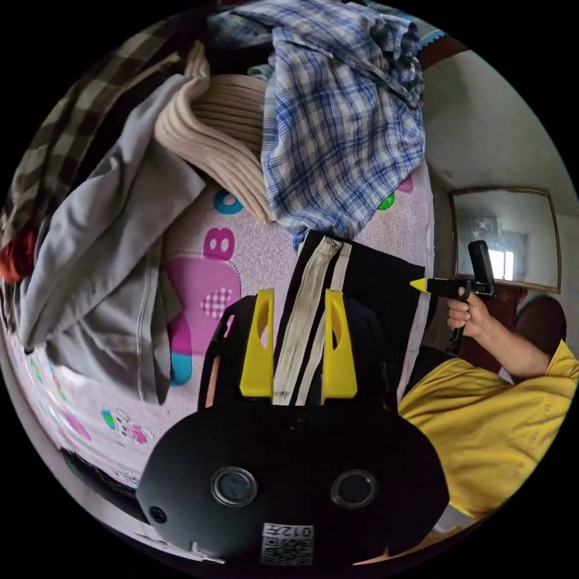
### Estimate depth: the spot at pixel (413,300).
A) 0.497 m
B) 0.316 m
B

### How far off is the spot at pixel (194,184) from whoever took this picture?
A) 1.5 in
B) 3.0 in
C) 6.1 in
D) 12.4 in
C

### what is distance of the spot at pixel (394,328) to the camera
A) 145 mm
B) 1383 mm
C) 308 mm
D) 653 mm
C

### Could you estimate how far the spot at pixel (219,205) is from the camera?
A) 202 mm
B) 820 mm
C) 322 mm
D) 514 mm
A

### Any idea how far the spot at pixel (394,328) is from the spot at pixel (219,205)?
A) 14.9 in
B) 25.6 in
A

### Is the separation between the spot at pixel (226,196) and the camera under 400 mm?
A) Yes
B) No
A

